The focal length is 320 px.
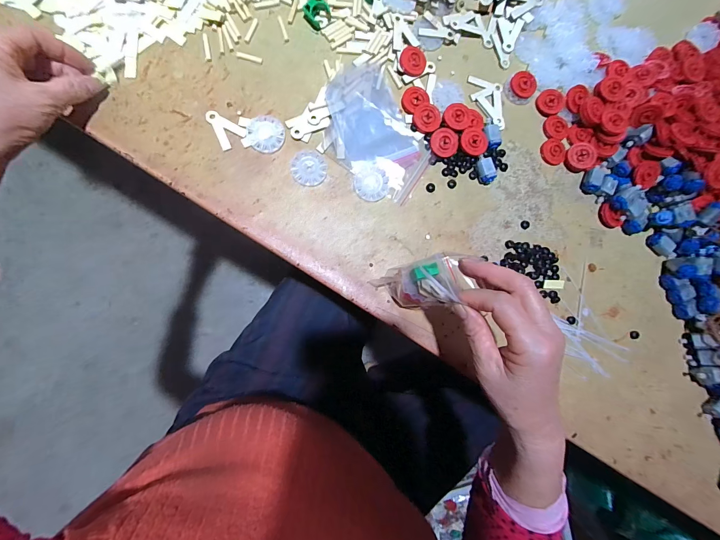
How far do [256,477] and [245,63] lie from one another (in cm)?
40.8

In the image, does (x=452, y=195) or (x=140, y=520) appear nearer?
(x=140, y=520)

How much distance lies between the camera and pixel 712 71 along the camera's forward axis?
426 millimetres

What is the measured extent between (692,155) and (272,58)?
49.8cm

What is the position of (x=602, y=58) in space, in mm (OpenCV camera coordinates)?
(307, -268, 404)

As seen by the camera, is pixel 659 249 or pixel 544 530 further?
pixel 659 249

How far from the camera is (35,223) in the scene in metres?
0.905

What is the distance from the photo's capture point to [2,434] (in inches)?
31.95

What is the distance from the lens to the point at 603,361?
38.3 centimetres

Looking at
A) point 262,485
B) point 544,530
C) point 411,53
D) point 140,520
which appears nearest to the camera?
point 140,520

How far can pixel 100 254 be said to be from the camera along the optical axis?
3.115ft

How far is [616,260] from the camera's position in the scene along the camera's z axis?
1.299ft

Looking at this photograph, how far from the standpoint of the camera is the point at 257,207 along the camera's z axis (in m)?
0.343

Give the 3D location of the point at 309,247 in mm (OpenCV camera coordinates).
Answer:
(-54, -25, 345)

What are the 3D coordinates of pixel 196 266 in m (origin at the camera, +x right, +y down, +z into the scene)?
(-0.501, -0.012, 0.980)

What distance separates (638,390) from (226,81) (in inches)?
23.68

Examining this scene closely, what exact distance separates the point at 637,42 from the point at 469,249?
36.8cm

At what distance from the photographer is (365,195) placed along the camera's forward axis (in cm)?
36.0

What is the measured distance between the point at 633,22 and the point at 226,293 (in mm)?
1054

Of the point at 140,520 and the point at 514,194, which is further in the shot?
the point at 514,194

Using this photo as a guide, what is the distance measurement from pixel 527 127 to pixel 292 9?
1.022ft

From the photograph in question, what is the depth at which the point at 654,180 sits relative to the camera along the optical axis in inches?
15.18

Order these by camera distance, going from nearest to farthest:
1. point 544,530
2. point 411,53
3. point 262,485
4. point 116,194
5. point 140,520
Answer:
point 140,520 < point 262,485 < point 544,530 < point 411,53 < point 116,194
